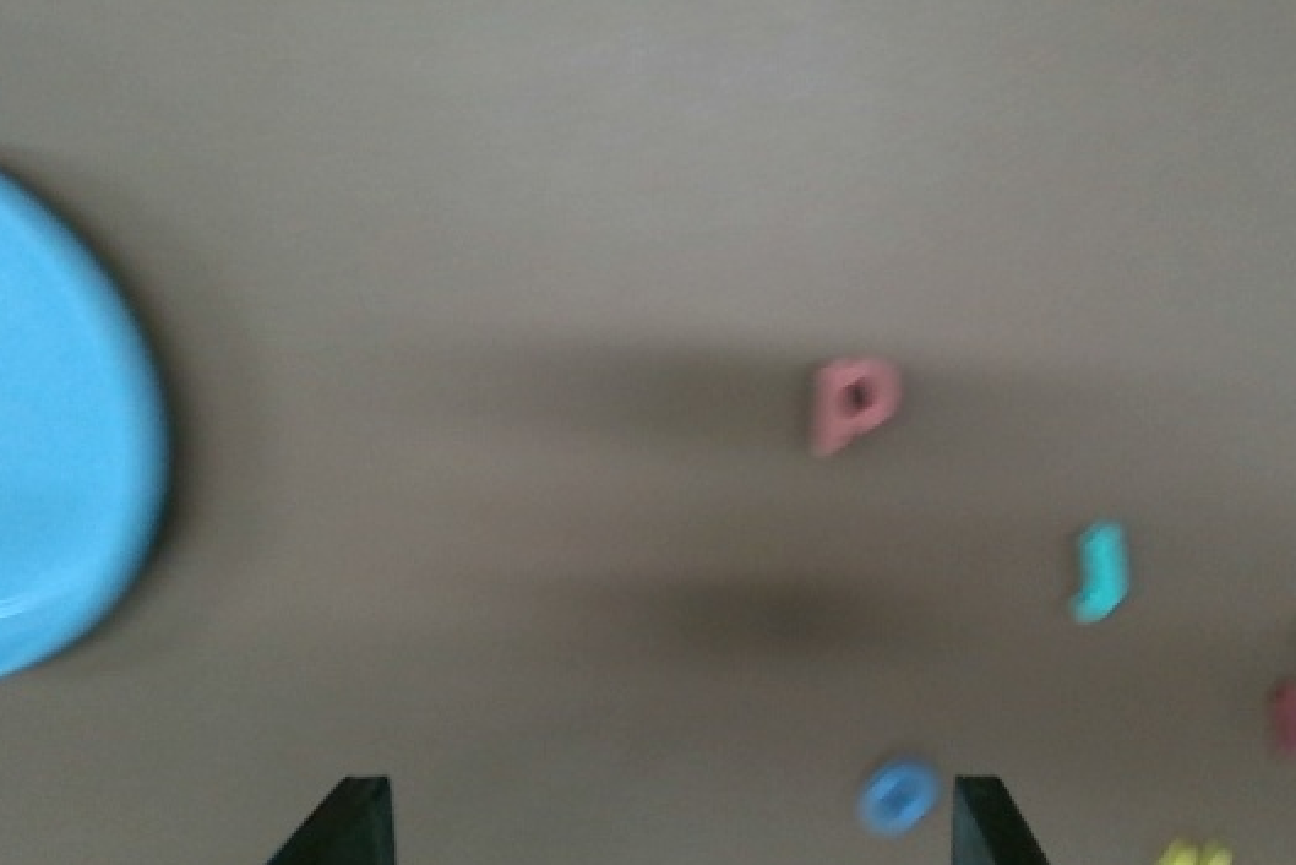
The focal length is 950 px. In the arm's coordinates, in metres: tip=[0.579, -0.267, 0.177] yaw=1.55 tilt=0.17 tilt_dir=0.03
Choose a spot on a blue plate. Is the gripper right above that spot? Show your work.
Blue plate: pixel (55, 425)
Where the gripper would land: (701, 475)
Offset right in the picture ≈ -0.228 m
Offset up in the picture ≈ 0.025 m
Picture right, in the arm's axes = (cos(yaw), sin(yaw)) = (cos(1.55), sin(1.55)) = (0.021, 1.000)
Picture up, in the arm's axes = (-sin(yaw), cos(yaw)) = (-1.000, 0.021)
Move = offset right × picture right + offset up × picture up = -0.228 × (0.021, 1.000) + 0.025 × (-1.000, 0.021) = (-0.030, -0.227) m
Target = tip + move = (0.579, -0.267) + (-0.030, -0.227) = (0.549, -0.494) m
Distance to move = √((-0.030)² + (-0.227)²) = 0.229 m
Lined up (within 0.02 m)? 0.229 ≥ 0.02, so no
